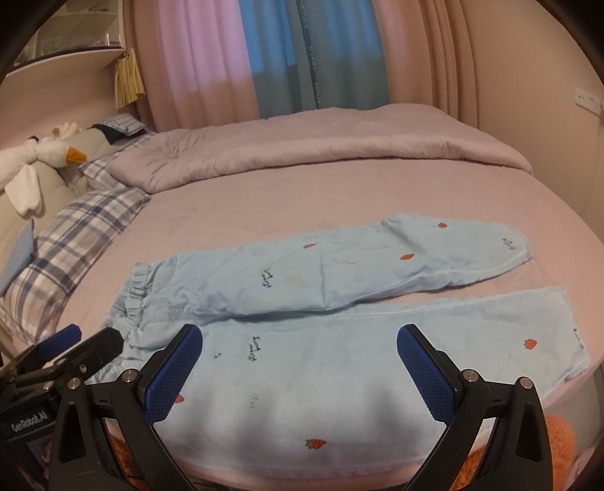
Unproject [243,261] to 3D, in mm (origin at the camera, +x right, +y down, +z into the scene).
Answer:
(-86, 4, 343)

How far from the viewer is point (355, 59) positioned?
3.052 feet

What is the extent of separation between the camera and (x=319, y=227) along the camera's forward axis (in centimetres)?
38.8

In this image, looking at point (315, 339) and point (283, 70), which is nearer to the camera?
point (315, 339)

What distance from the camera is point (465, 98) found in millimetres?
940

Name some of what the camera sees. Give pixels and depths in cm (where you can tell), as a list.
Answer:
- bed [283,204]: 47.3 cm
- plush goose [45,159]

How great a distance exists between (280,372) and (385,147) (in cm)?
61.4

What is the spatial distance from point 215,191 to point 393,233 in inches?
19.47

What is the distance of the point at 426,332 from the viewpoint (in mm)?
212

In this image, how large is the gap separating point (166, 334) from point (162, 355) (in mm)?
216

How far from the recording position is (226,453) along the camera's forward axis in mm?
149

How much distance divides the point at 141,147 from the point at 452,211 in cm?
115.4

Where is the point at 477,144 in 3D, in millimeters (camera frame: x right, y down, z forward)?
(545, -354, 518)

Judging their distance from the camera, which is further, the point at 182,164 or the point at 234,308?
the point at 182,164

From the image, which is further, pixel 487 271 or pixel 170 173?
pixel 170 173

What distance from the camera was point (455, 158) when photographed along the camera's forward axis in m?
0.559

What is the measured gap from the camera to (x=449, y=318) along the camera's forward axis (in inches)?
8.49

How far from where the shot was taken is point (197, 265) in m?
0.358
